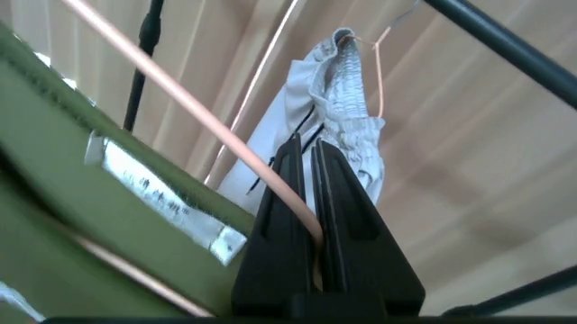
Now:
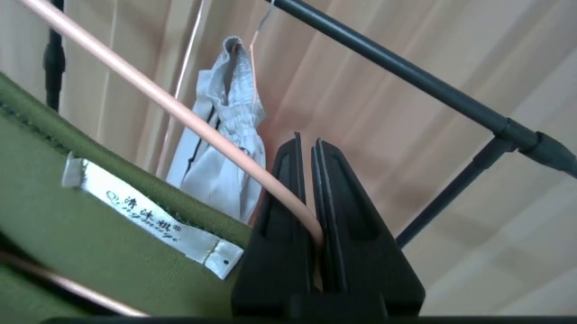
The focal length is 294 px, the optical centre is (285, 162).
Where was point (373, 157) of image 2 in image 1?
[462, 181]
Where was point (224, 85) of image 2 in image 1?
[324, 81]
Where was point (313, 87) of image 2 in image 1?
[410, 93]
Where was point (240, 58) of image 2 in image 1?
[347, 54]
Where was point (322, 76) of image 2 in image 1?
[424, 81]
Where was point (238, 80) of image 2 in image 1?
[342, 79]
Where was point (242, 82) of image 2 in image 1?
[347, 81]
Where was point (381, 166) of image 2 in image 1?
[470, 192]
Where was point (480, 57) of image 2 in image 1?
out of view
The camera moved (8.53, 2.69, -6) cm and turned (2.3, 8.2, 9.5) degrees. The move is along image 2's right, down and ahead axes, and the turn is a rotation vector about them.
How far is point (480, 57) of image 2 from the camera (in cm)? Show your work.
Match in image 1: out of view, so can't triangulate
Depth by eye ~ 60.2 cm
